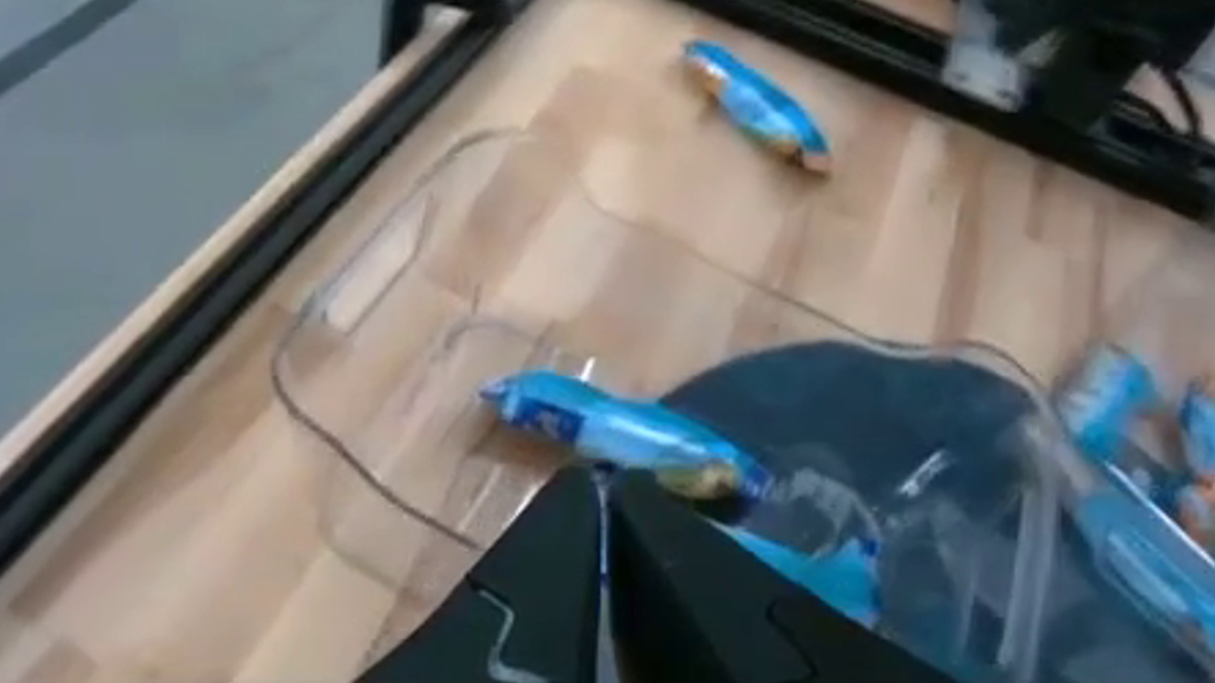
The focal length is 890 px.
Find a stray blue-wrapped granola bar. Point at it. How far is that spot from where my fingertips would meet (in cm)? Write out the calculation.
Where the fingertips would meet: pixel (603, 507), depth ≈ 11.0 cm
Stray blue-wrapped granola bar: pixel (766, 111), depth ≈ 55.6 cm
Forward = object depth − fingertip depth = 55.6 − 11.0 = 44.6 cm
Right of the fingertips ≈ 14.4 cm
Down from the fingertips ≈ -17.0 cm
Distance = √(forward² + right² + down²) = √(44.6² + 14.4² + (-17.0)²) = 49.9 cm
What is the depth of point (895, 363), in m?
0.466
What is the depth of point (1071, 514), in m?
0.418
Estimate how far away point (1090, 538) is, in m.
0.412
